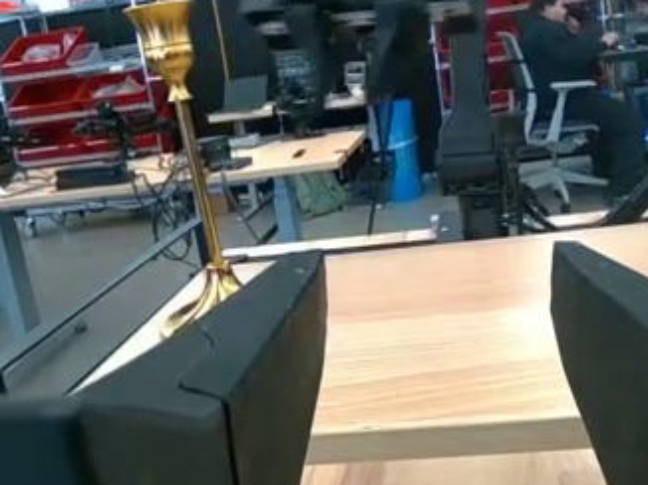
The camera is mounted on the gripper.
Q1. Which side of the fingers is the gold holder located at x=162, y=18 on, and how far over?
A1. Close to 113 mm to the left.

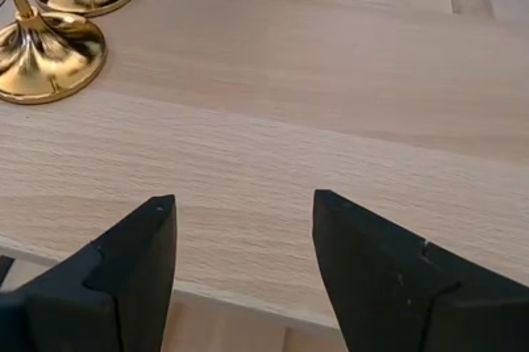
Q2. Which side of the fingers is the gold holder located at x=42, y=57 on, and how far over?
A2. Close to 94 mm to the left.

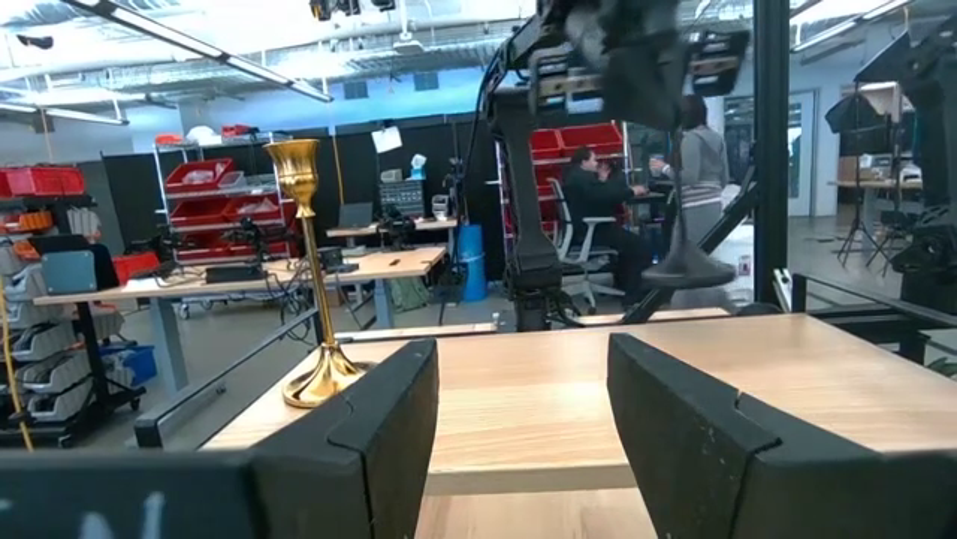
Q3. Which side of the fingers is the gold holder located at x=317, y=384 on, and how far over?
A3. Close to 116 mm to the left.

